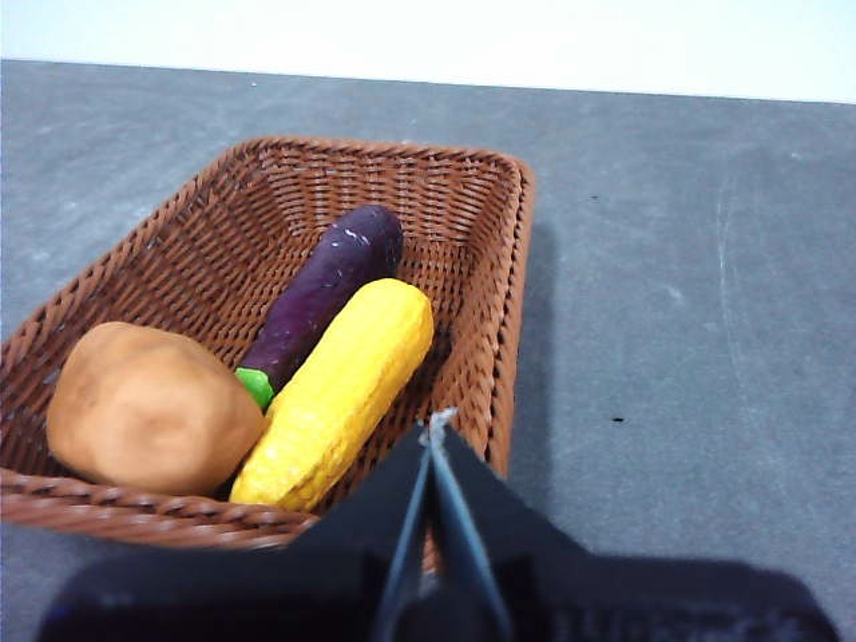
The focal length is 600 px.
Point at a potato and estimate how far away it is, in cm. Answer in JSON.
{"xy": [147, 411], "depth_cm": 18.6}
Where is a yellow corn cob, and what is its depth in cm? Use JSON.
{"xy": [325, 413], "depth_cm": 21.9}
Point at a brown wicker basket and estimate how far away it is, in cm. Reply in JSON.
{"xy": [201, 270], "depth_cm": 32.5}
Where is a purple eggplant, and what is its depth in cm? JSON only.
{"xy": [357, 250], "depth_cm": 30.9}
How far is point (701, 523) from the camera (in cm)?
24.4
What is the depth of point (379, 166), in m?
0.386
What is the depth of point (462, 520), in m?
0.090
